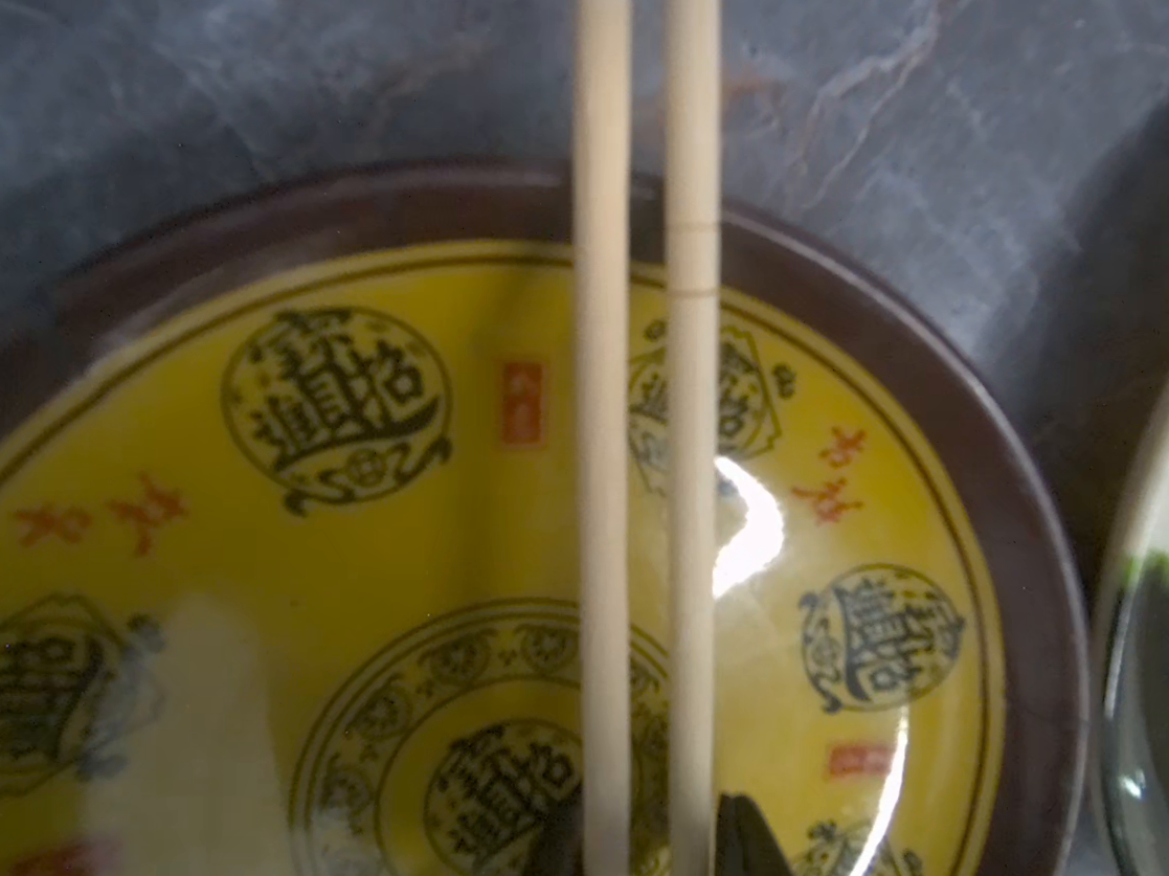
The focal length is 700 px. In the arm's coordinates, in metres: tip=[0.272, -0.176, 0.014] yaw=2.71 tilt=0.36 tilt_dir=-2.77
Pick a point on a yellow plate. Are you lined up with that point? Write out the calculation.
Yellow plate: pixel (143, 554)
Spot straight below the gripper: (652, 825)
Error right in the picture: about -0.055 m
Error up in the picture: about 0.042 m
Picture right, in the arm's axes = (cos(yaw), sin(yaw)) = (cos(2.71), sin(2.71)) = (-0.908, 0.418)
Picture up, in the arm's axes = (-sin(yaw), cos(yaw)) = (-0.418, -0.908)
Move = error right * picture right + error up * picture up = -0.055 * (-0.908, 0.418) + 0.042 * (-0.418, -0.908) = (0.032, -0.061) m
Target = tip + move = (0.272, -0.176) + (0.032, -0.061) = (0.304, -0.237) m
Distance to move = sqrt(0.032^2 + (-0.061)^2) = 0.069 m
Lined up (within 0.02 m)? 0.069 >= 0.02, so no
